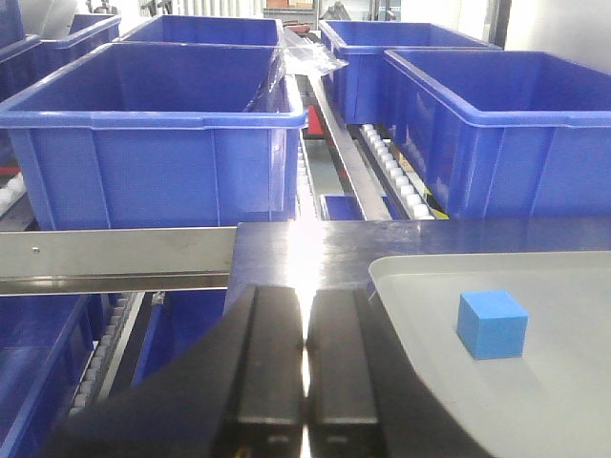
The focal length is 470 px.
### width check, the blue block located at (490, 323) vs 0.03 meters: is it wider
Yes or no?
yes

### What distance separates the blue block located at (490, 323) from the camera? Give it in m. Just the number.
0.319

